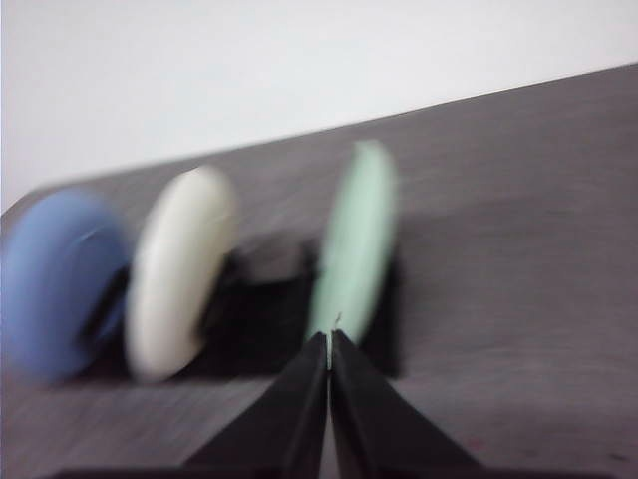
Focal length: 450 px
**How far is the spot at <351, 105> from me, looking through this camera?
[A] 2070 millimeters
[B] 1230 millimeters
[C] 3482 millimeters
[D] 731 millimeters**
D

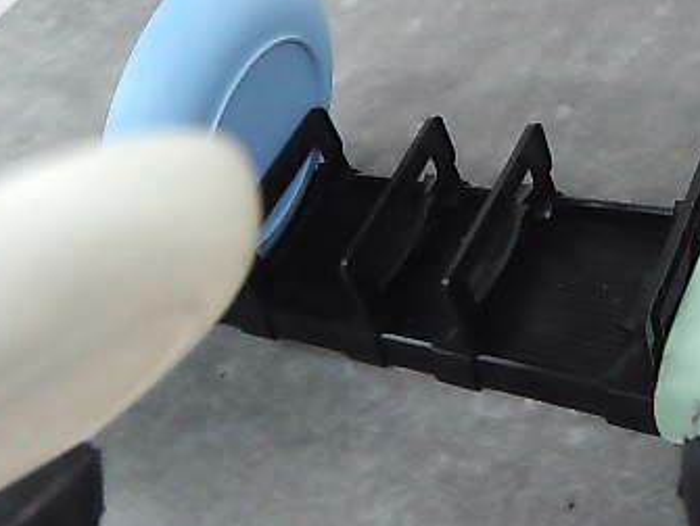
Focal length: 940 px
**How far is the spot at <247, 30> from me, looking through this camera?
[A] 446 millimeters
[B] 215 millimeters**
A

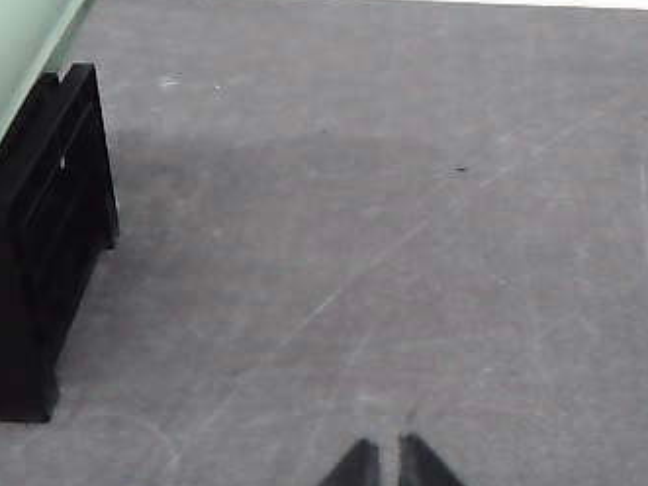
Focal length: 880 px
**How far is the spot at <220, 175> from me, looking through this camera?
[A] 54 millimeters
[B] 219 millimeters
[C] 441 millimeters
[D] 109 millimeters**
C

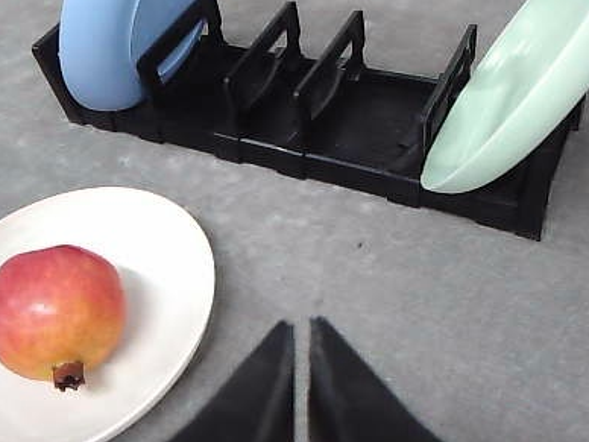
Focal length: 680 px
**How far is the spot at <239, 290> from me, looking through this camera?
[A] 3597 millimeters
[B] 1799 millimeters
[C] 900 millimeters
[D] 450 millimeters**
D

